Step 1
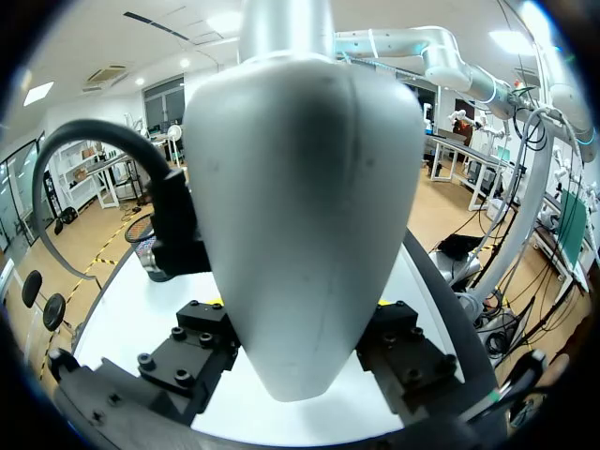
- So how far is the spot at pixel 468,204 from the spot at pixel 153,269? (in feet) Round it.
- 11 ft.
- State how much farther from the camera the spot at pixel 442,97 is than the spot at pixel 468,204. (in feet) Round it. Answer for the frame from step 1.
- 5 ft.
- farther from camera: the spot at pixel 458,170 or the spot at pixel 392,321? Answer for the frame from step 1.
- The spot at pixel 458,170.
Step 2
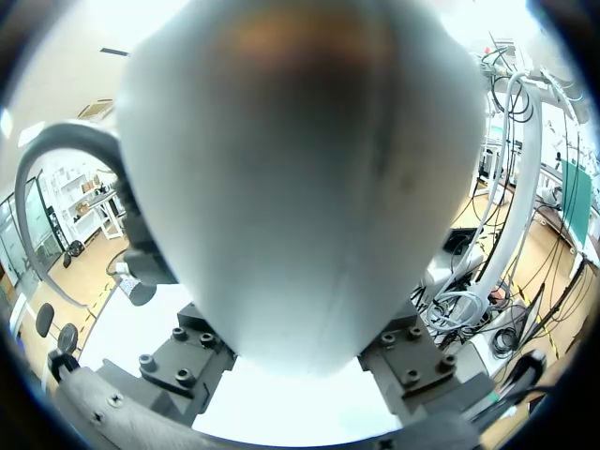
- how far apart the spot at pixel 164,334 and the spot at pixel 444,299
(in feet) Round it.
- 3 ft.
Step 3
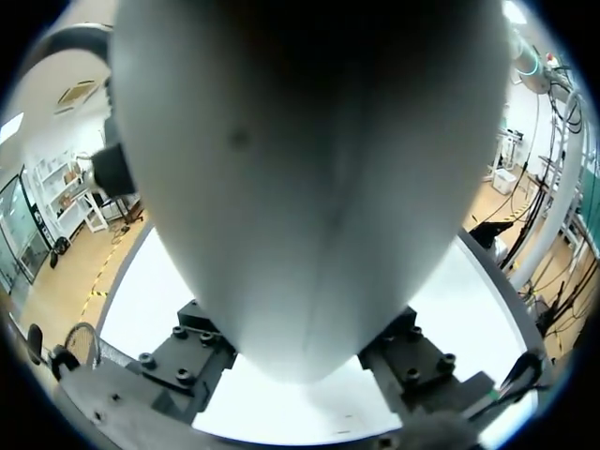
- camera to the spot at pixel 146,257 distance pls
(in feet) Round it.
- 1 ft.
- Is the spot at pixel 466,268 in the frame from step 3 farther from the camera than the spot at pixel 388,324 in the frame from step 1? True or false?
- True.
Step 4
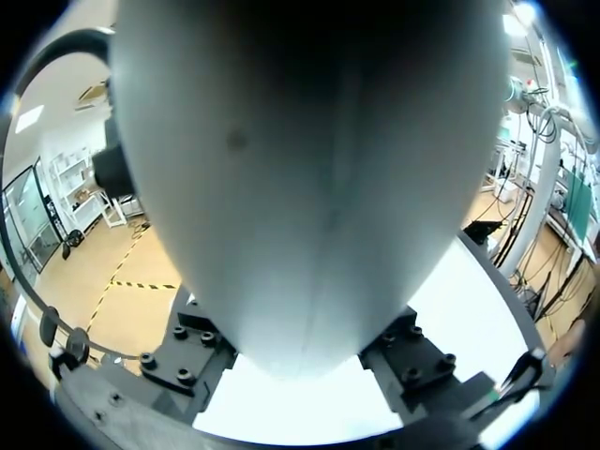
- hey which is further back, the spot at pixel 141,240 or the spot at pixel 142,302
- The spot at pixel 141,240.
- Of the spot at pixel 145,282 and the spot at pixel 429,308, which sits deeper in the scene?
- The spot at pixel 145,282.
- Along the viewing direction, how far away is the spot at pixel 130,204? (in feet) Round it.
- 8 ft.
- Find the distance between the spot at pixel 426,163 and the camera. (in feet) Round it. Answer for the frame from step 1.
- 11 ft.
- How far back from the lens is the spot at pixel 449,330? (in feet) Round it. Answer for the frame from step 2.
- 2 ft.
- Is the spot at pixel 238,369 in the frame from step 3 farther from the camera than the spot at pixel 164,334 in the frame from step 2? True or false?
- False.
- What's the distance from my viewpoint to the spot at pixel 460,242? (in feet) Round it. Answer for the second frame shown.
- 3 ft.
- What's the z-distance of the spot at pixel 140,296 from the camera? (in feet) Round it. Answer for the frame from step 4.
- 4 ft.
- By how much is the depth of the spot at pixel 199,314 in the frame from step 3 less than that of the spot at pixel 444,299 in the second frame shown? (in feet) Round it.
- 2 ft.
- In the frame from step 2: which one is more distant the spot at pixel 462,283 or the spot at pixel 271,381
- The spot at pixel 462,283.
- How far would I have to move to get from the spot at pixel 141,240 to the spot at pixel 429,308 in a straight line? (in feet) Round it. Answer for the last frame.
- 9 ft.
